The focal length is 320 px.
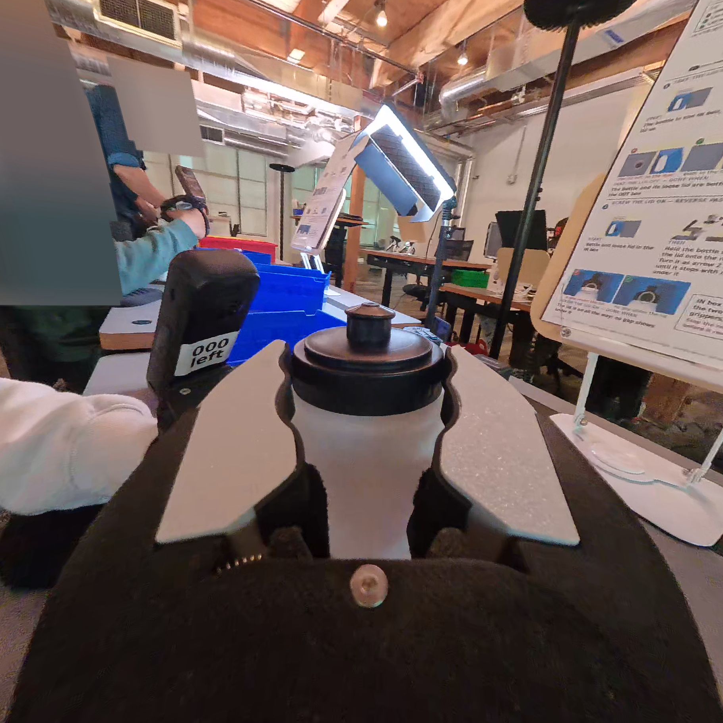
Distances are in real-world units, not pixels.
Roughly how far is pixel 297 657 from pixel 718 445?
51.4 cm

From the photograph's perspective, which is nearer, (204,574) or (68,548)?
(204,574)

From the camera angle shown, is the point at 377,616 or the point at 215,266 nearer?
the point at 377,616

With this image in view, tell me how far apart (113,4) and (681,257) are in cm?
497.4

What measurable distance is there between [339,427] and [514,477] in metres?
0.298

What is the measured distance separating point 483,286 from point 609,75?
3695 mm

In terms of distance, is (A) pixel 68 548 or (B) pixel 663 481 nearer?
(A) pixel 68 548

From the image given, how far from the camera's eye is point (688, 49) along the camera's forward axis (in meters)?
0.381

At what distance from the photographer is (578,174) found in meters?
4.188

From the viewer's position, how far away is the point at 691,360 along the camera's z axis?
1.080 feet

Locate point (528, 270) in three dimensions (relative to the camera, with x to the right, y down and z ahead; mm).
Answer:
(1018, -553, 1925)

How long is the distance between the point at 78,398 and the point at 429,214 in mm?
881

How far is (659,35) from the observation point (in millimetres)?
3317

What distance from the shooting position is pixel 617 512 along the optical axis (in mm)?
64

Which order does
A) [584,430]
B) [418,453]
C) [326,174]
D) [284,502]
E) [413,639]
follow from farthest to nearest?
[326,174] > [584,430] > [418,453] > [284,502] > [413,639]

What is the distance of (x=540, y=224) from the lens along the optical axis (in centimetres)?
172.6

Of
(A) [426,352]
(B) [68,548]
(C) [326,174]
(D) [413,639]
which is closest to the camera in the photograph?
(D) [413,639]

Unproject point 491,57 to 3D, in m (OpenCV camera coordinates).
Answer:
(1.351, -3.138, 3.311)

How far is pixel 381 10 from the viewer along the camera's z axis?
3.500 metres

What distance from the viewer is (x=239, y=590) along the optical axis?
0.049 meters

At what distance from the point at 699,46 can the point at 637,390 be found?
1.810m

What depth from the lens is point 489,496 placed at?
67mm

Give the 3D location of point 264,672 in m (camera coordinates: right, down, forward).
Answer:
(-0.012, 0.040, 0.041)
